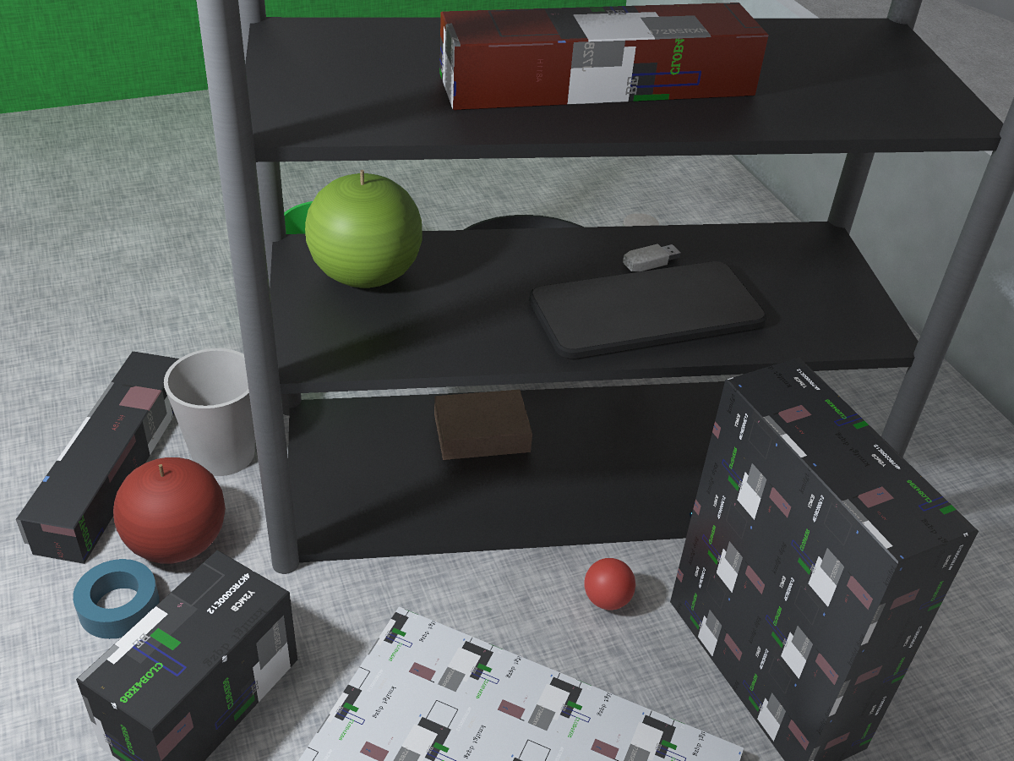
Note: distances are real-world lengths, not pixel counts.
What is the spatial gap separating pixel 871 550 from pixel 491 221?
60.2 centimetres

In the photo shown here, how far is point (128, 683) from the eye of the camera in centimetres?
63.1

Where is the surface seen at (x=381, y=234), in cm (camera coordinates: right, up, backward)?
(-8.3, 9.6, -71.8)

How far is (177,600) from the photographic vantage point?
0.677m

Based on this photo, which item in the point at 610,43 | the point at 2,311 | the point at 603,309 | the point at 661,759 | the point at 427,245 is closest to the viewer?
the point at 610,43

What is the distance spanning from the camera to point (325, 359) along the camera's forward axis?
70.5cm

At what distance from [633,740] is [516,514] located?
204mm

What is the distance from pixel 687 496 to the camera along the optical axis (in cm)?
86.0

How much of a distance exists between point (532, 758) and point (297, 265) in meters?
0.374

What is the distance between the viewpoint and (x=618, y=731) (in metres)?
0.697

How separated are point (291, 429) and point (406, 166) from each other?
17.72 inches

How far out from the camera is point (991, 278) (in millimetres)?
963

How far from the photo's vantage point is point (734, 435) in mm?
656

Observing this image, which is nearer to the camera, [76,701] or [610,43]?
[610,43]

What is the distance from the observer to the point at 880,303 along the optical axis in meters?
0.786

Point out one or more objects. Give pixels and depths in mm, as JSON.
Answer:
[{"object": "box", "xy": [812, 561], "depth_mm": 615}]

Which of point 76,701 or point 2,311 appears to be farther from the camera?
point 2,311

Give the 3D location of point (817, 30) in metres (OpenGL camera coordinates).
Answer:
(0.210, 0.237, -0.735)
